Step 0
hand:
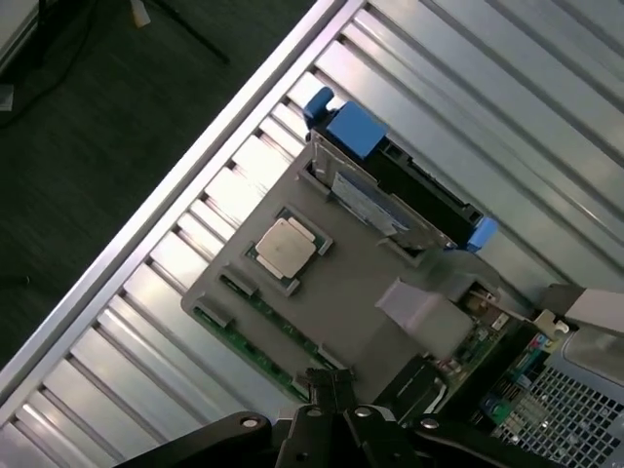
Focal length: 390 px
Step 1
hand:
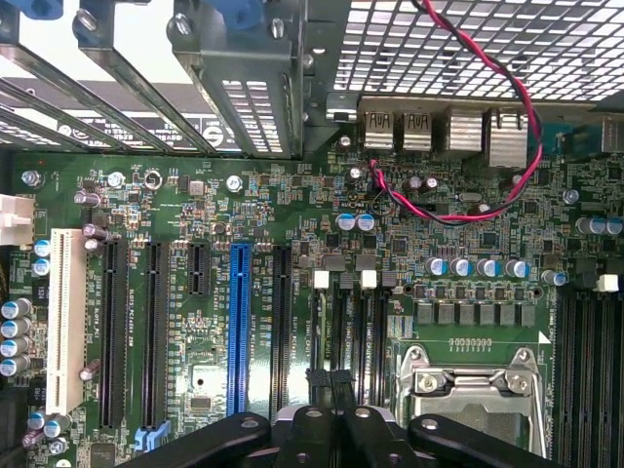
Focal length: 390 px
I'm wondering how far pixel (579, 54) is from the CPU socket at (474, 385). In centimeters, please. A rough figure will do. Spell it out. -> Fifteen centimetres.
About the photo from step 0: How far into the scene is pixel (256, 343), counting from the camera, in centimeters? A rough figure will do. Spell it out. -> Thirty-five centimetres.
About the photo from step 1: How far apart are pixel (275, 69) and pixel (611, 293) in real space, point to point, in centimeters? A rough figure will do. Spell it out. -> Twenty centimetres.
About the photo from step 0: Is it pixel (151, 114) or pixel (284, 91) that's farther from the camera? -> Pixel (151, 114).
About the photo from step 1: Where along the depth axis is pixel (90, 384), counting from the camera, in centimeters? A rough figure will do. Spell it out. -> Nineteen centimetres.
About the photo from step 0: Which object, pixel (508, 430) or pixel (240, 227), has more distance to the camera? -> Pixel (240, 227).
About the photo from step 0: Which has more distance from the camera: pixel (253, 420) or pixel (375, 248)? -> Pixel (375, 248).
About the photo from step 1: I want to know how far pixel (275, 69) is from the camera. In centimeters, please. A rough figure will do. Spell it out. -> Nine centimetres.
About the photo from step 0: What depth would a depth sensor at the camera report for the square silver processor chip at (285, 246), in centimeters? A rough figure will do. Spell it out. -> Thirty-four centimetres.
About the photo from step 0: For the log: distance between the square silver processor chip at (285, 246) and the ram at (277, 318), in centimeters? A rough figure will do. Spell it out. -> Six centimetres.
